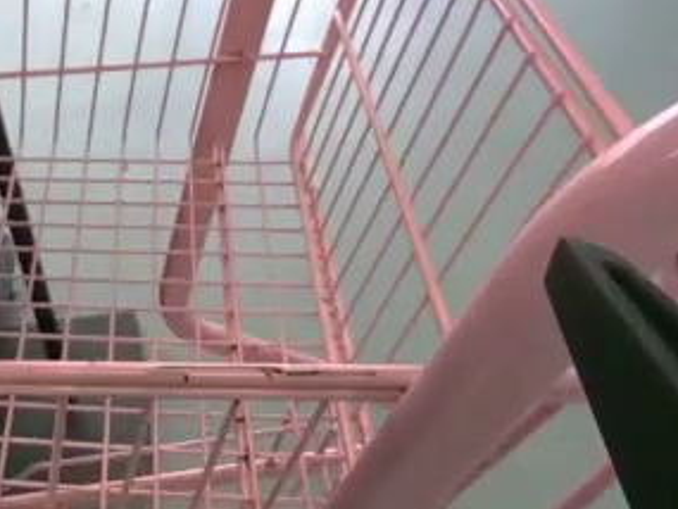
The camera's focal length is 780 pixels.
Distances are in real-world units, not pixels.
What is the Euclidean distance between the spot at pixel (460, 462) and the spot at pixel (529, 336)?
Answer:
Straight line: 4.3 centimeters.
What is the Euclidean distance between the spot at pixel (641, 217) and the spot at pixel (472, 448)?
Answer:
Straight line: 6.7 centimeters.
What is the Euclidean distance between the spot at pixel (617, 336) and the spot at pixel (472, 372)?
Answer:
Straight line: 5.8 centimeters.
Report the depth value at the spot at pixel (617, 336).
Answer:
It's about 11.3 centimeters away.
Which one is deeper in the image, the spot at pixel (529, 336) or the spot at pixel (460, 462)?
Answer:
My answer is the spot at pixel (460, 462).
